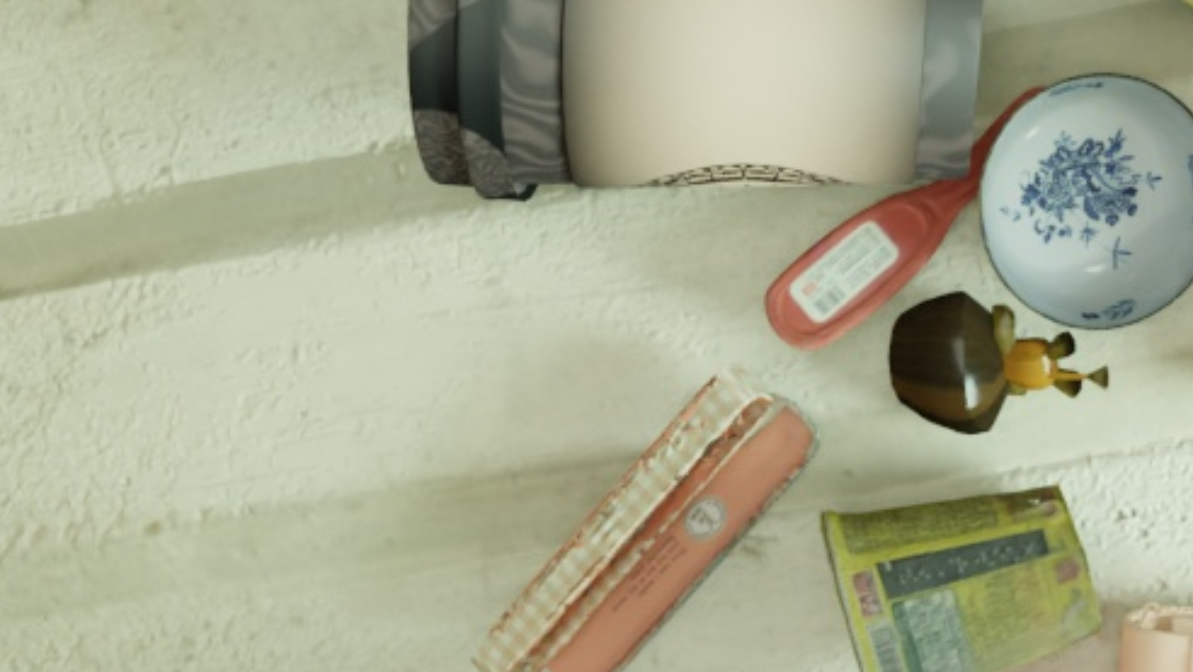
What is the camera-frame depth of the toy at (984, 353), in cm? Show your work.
Edge pixels: (888, 370), (1107, 371)
Actual size across the view ~ 9.8 cm
Size in the image = sqrt((1107 - 888)**2 + (371 - 370)**2) = 219 px
Focal length ~ 2220 px
Distance = focal length * actual size / size in the image = 2220 * 9.8 / 219 = 99.3 cm
